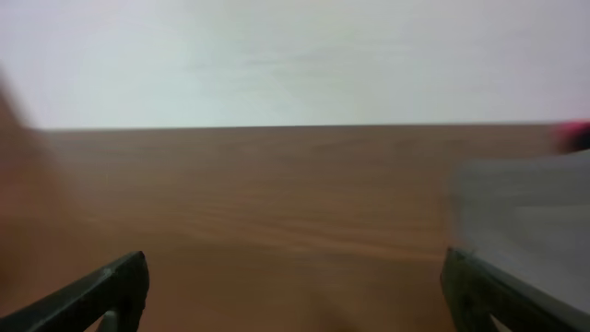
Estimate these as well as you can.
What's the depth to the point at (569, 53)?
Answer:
45.2 cm
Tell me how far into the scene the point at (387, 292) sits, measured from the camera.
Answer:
27.2 cm
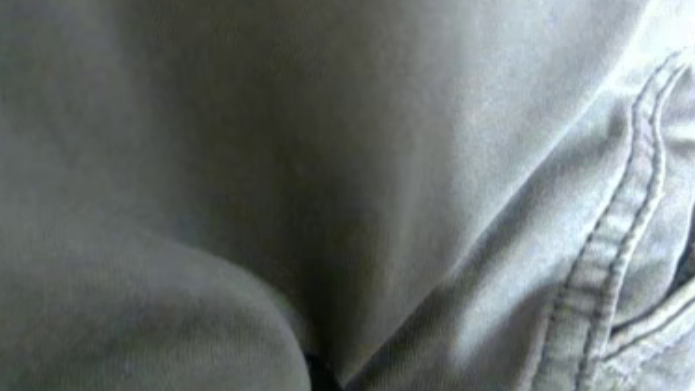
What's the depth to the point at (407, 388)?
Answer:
13.9 cm
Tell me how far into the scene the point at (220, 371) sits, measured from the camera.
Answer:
8.4 cm
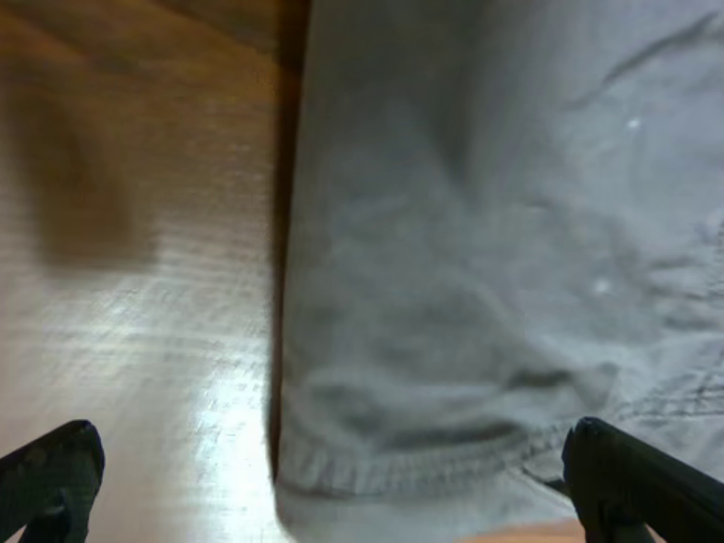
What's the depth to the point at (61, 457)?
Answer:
8.0 cm
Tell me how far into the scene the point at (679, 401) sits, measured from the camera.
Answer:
21.4 cm
